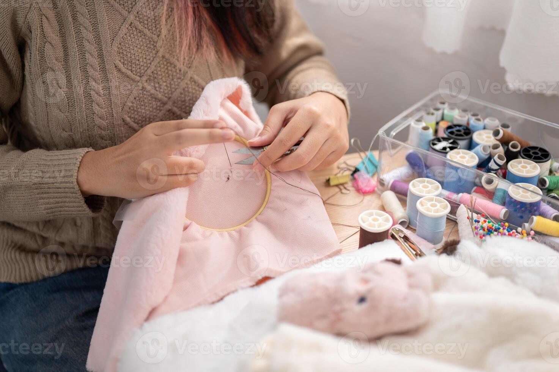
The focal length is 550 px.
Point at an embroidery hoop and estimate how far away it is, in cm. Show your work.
Pixel: (259, 210)
Edge pixels: (230, 230), (263, 169)
Apparent size = √((263 − 230)² + (230 − 169)²) = 69 px
Actual size ≈ 8.5 cm
Distance = focal length × actual size ÷ apparent size = 550 × 8.5 ÷ 69 = 67.8 cm
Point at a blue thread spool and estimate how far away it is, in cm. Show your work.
Pixel: (418, 194)
Edge pixels: (409, 225), (429, 178)
Apparent size = √((429 − 409)² + (225 − 178)²) = 51 px
Actual size ≈ 6.4 cm
Distance = focal length × actual size ÷ apparent size = 550 × 6.4 ÷ 51 = 69.0 cm
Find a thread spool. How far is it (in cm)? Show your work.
Pixel: (484, 206)
Edge pixels: (458, 196), (508, 215)
Apparent size = √((508 − 458)² + (215 − 196)²) = 53 px
Actual size ≈ 6.6 cm
Distance = focal length × actual size ÷ apparent size = 550 × 6.6 ÷ 53 = 68.5 cm
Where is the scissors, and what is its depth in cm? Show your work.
Pixel: (260, 150)
Edge pixels: (233, 152), (300, 144)
Apparent size = √((300 − 233)² + (152 − 144)²) = 67 px
Actual size ≈ 8.2 cm
Distance = focal length × actual size ÷ apparent size = 550 × 8.2 ÷ 67 = 67.3 cm
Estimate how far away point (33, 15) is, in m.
0.650
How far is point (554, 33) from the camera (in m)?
0.717
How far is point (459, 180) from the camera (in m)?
0.711
